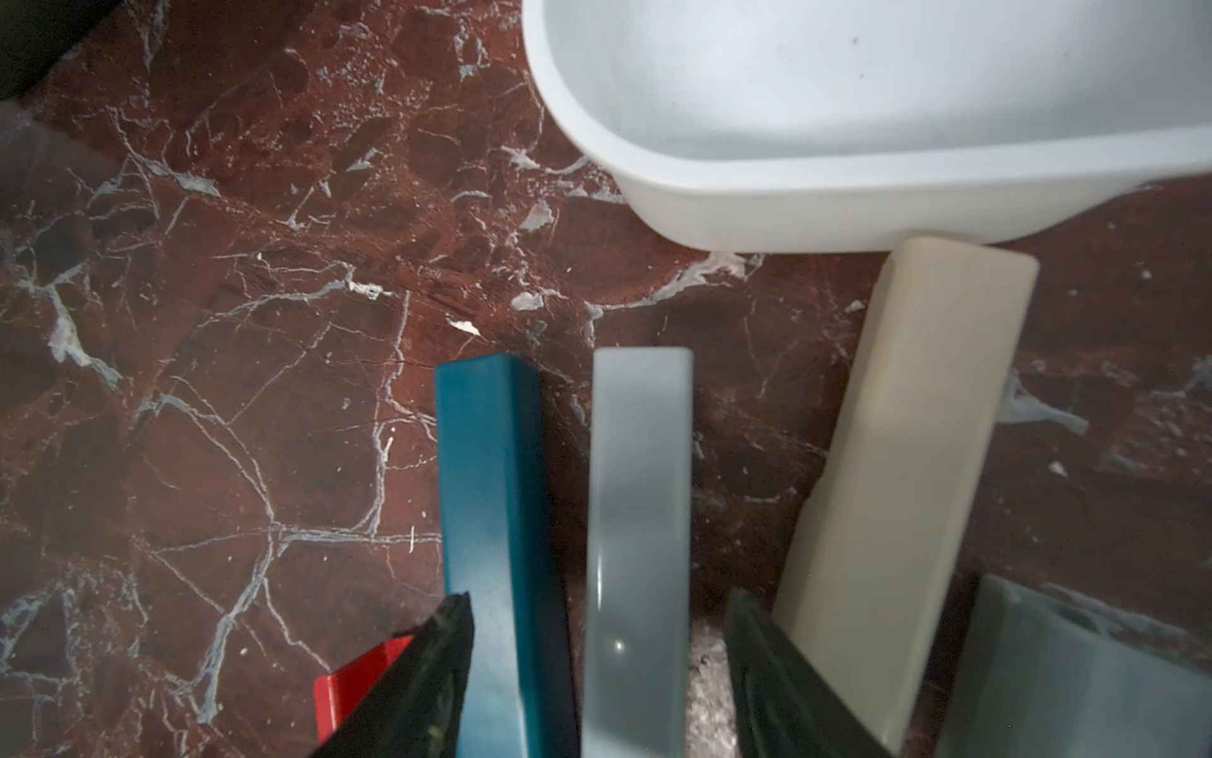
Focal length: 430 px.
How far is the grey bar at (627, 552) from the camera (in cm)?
10.9
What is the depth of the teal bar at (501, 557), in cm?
13.2
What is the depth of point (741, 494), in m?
0.14
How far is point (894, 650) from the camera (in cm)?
9.5
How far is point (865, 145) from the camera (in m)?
0.14
